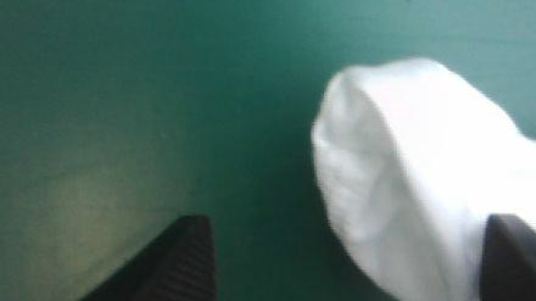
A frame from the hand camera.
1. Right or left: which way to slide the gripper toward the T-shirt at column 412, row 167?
Right
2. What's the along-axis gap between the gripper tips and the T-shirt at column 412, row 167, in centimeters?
1.4 cm
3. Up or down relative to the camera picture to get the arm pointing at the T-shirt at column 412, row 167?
Up
